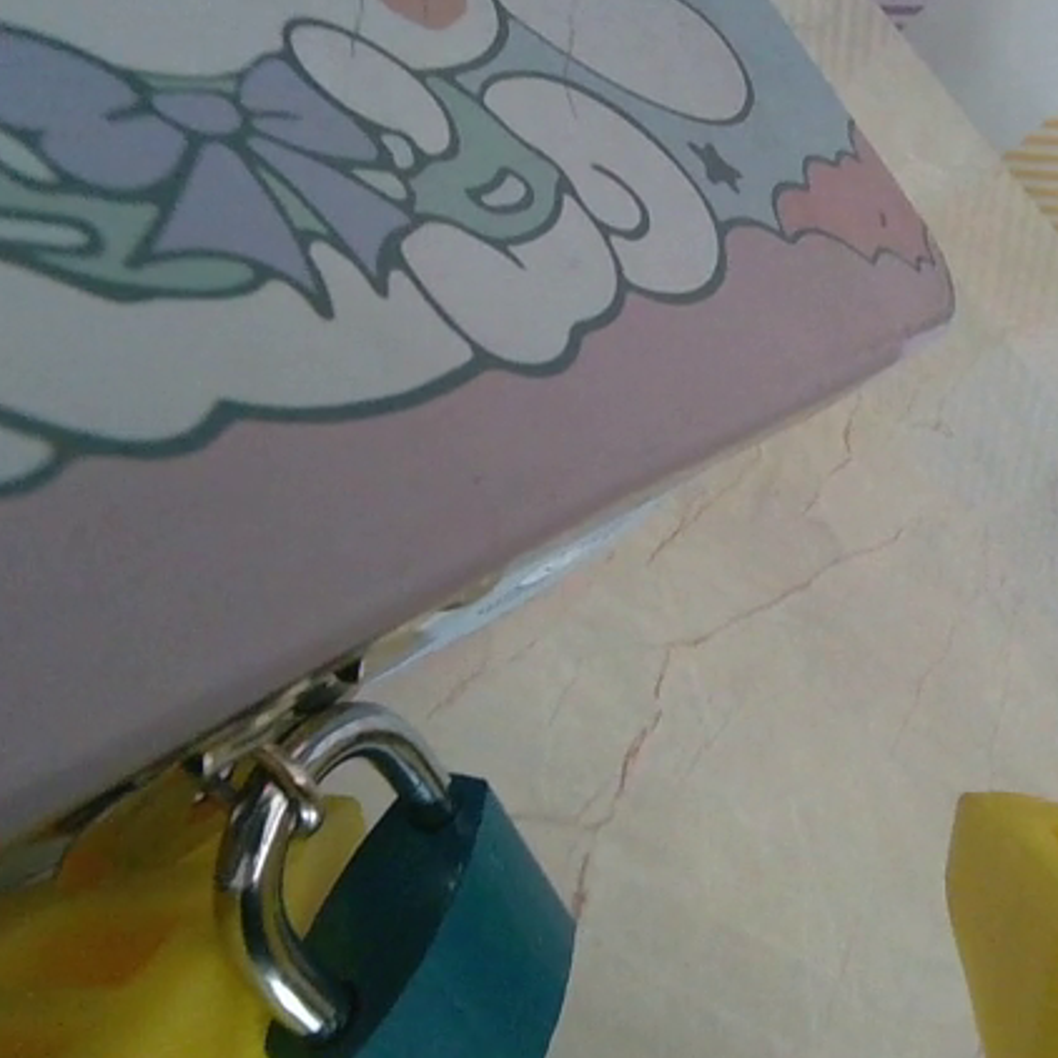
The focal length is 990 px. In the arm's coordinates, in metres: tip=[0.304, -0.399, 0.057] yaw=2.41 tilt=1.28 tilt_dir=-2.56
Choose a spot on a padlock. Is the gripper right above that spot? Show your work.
Padlock: pixel (427, 966)
Where the gripper would land: (458, 941)
Error right in the picture: about -0.023 m
Error up in the picture: about -0.015 m
Picture right, in the arm's axes = (cos(yaw), sin(yaw)) = (cos(2.41), sin(2.41)) = (-0.744, 0.668)
Picture up, in the arm's axes = (-sin(yaw), cos(yaw)) = (-0.668, -0.744)
Move = error right * picture right + error up * picture up = -0.023 * (-0.744, 0.668) + (-0.015) * (-0.668, -0.744) = (0.027, -0.004) m
New position = tip + move = (0.304, -0.399) + (0.027, -0.004) = (0.331, -0.403) m
Length of the move = sqrt(0.027^2 + (-0.004)^2) = 0.027 m
Lined up (within 0.02 m)? 0.027 >= 0.02, so no
